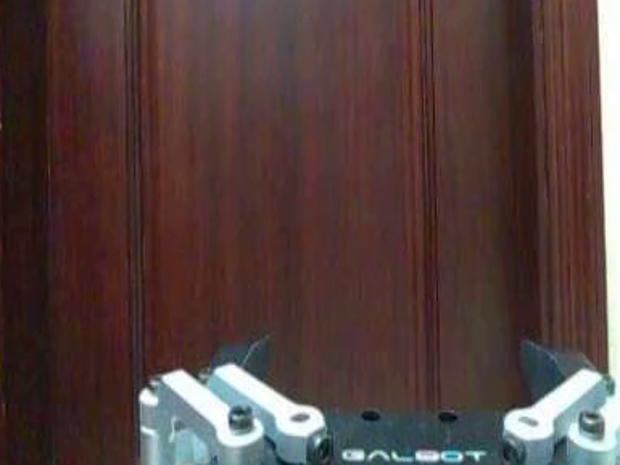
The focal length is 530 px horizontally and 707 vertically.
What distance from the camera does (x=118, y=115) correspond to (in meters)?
0.79

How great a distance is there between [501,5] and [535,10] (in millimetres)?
102

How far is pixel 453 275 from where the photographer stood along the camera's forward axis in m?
0.73

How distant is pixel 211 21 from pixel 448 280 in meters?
0.44

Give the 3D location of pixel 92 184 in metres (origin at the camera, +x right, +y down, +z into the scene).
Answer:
(-0.309, -0.054, 0.792)

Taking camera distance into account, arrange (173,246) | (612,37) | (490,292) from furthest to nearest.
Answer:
(173,246) > (490,292) > (612,37)

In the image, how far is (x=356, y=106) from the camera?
29.25 inches

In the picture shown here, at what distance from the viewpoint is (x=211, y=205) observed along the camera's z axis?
0.78m

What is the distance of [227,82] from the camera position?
2.512 ft

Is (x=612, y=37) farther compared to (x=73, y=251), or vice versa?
(x=73, y=251)

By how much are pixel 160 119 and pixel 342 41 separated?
10.91 inches

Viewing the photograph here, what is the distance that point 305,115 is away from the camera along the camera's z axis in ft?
2.47

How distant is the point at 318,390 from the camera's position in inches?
30.04

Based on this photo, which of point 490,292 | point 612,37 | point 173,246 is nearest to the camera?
point 612,37

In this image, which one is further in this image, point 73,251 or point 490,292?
point 73,251

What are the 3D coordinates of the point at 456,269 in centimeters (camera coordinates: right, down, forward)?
(21.1, 3.9, 73.1)

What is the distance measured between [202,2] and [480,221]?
0.47 metres

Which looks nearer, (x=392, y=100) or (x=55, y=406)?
(x=392, y=100)

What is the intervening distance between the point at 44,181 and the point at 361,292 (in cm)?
46.6

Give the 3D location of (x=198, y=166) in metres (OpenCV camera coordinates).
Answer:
(-0.156, -0.073, 0.775)

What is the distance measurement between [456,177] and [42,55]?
1.986ft

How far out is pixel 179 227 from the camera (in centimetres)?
78.1

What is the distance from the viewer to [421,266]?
2.422ft
